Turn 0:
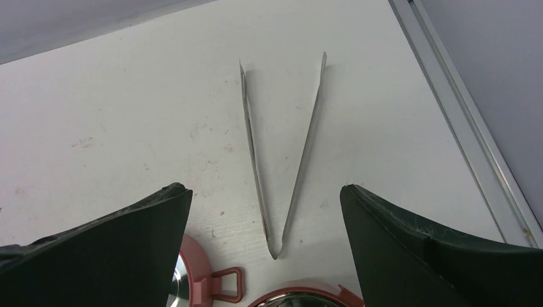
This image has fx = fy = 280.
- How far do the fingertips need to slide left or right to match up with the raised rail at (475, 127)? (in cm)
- 27.2 cm right.
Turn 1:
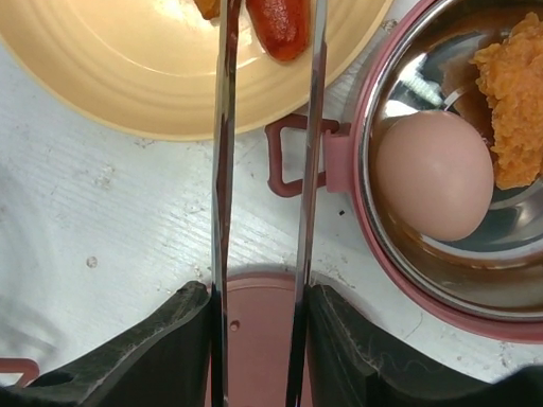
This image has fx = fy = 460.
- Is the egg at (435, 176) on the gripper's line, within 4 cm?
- Nope.
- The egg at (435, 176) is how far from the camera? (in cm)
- 18.7 cm.
